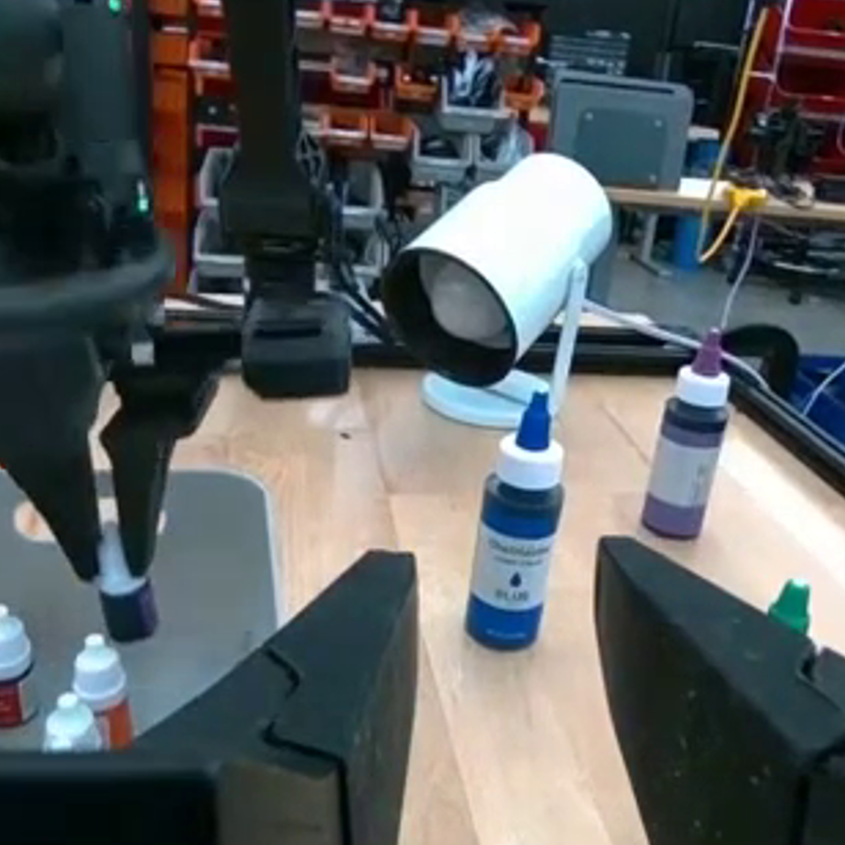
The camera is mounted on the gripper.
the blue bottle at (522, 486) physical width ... 3 centimetres
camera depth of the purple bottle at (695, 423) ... 46 centimetres
